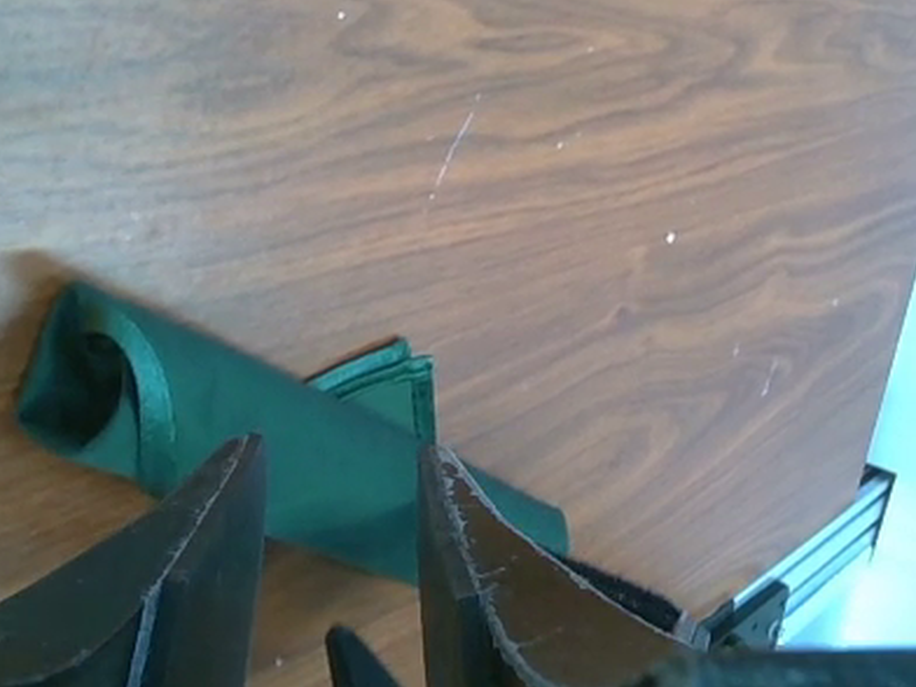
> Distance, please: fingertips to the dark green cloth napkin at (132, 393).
The fingertips are 99 millimetres from the dark green cloth napkin at (132, 393).
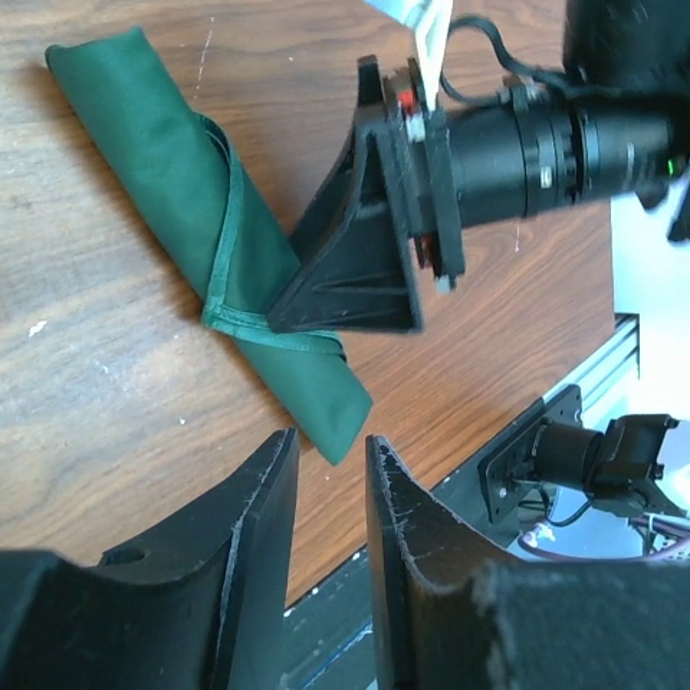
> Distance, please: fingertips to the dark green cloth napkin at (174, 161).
The fingertips are 175 millimetres from the dark green cloth napkin at (174, 161).
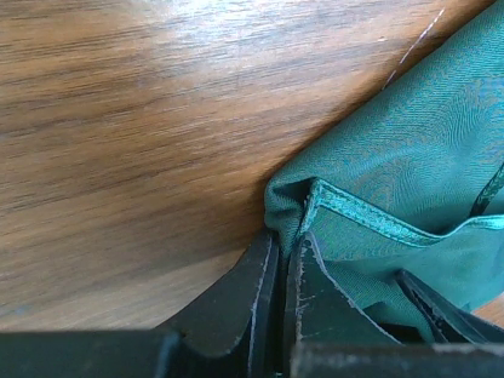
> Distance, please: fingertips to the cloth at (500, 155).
The fingertips are 98 millimetres from the cloth at (500, 155).
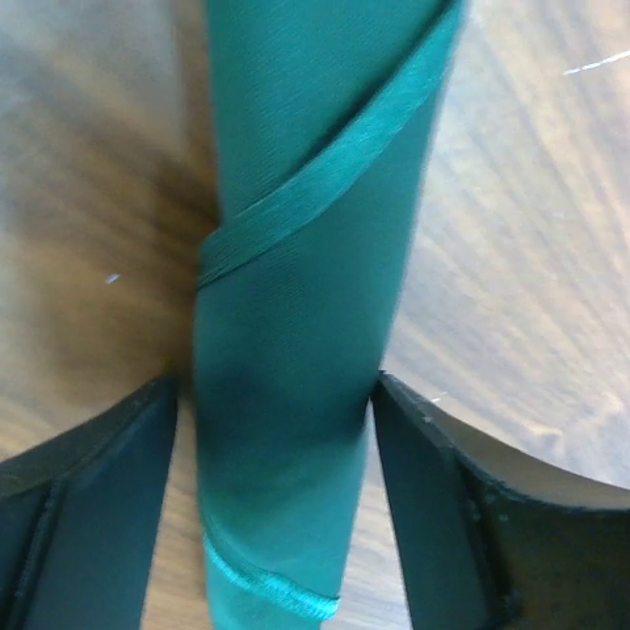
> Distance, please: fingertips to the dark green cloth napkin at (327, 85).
The fingertips are 83 millimetres from the dark green cloth napkin at (327, 85).
